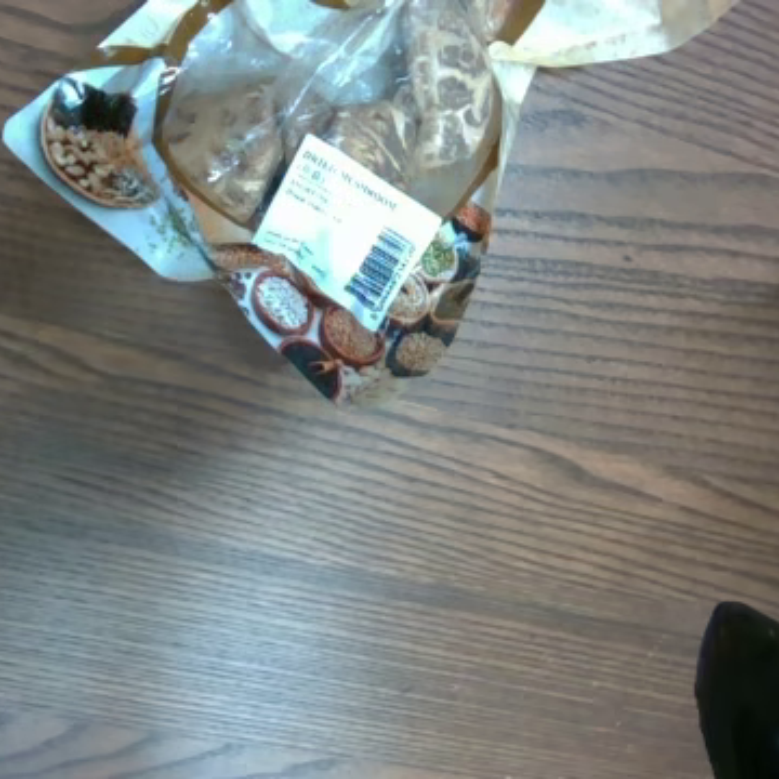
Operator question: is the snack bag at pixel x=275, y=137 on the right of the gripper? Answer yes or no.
no
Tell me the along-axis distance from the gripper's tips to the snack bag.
139 millimetres
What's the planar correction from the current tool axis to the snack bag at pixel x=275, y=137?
12 millimetres to the left, 49 millimetres up
